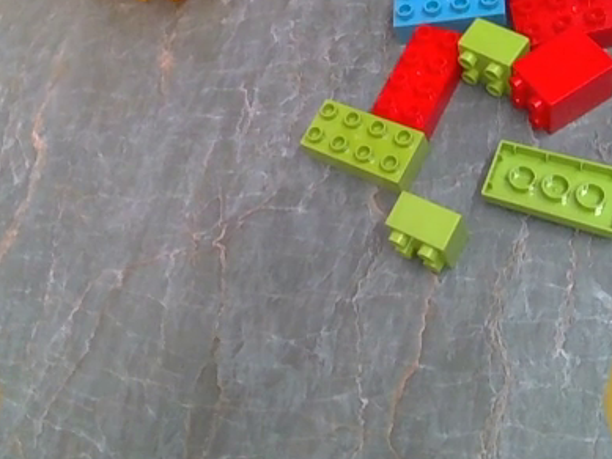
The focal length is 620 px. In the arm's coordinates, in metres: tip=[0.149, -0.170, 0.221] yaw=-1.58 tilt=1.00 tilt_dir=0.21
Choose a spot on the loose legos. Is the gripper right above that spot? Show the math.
Loose legos: pixel (562, 77)
Spot straight below the gripper: (460, 445)
Offset right in the image ≈ 0.074 m
Offset up in the image ≈ 0.160 m
Image right, in the arm's axes = (cos(yaw), sin(yaw)) = (cos(-1.58), sin(-1.58)) = (-0.009, -1.000)
Image up, in the arm's axes = (-sin(yaw), cos(yaw)) = (1.000, -0.009)
Move = offset right × image right + offset up × image up = 0.074 × (-0.009, -1.000) + 0.160 × (1.000, -0.009) = (0.159, -0.075) m
Goal = tip + move = (0.149, -0.170) + (0.159, -0.075) = (0.308, -0.245) m
Length of the move = √(0.159² + (-0.075)²) = 0.176 m
Lined up (within 0.02 m)? 0.176 ≥ 0.02, so no
